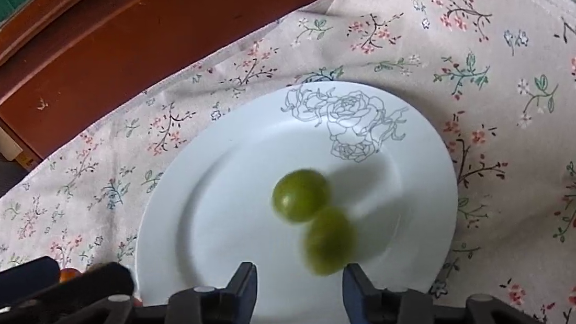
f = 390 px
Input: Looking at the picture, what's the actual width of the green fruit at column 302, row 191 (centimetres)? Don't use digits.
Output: Three centimetres.
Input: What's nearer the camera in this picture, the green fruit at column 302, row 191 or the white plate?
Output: The green fruit.
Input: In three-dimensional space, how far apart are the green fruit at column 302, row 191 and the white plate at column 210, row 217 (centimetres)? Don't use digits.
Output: Eight centimetres.
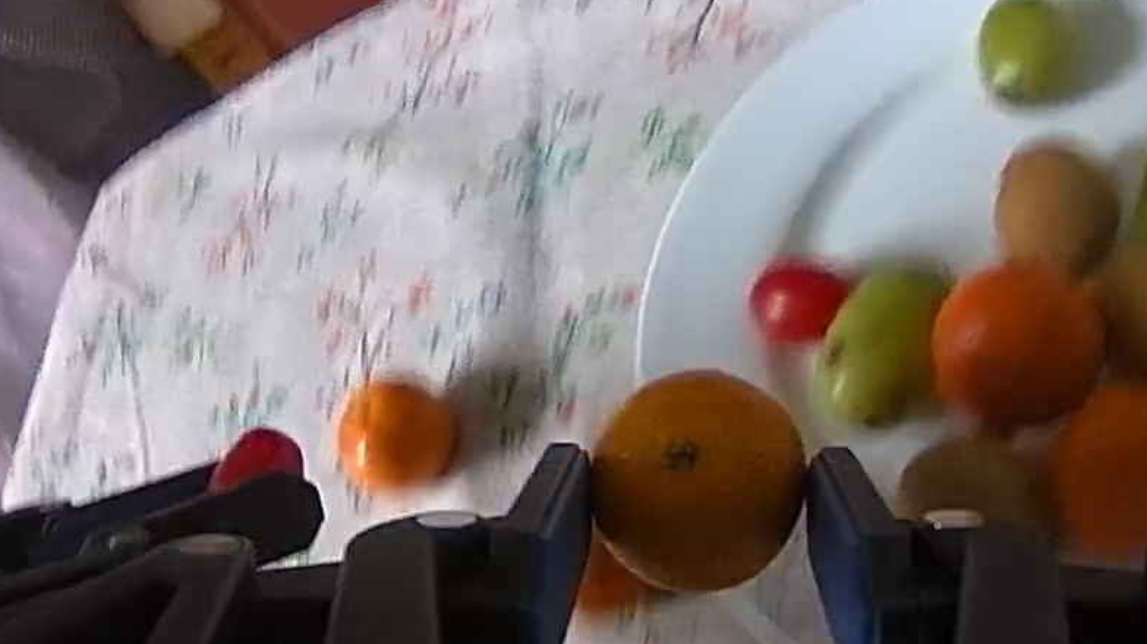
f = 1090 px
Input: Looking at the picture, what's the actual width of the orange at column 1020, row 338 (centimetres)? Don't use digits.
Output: Three centimetres.
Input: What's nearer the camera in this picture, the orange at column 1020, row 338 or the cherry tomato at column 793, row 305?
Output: The orange.
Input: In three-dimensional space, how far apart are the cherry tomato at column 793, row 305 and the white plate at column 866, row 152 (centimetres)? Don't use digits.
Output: Five centimetres.
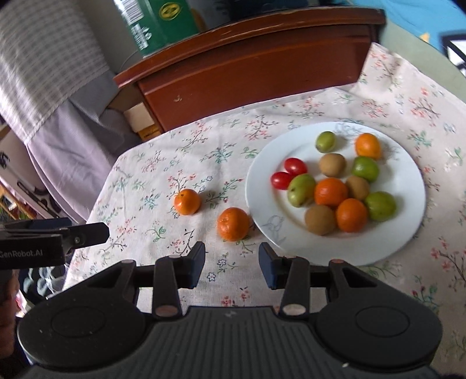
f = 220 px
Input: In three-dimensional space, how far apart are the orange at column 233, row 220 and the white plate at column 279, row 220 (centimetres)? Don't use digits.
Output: Four centimetres.
